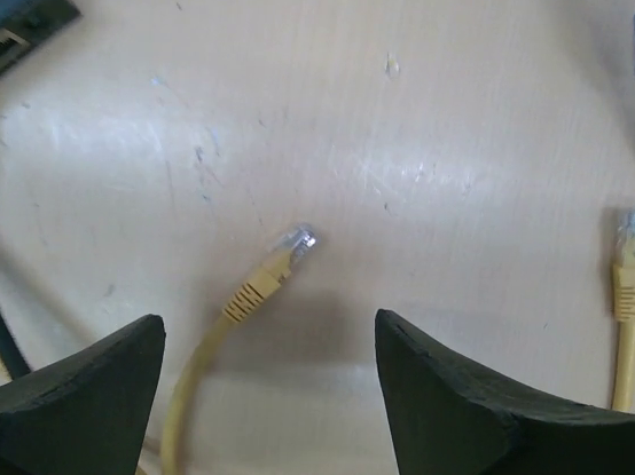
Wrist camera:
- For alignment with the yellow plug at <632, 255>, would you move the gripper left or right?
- Right
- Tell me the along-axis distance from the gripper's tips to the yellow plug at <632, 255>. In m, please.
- About 0.035 meters
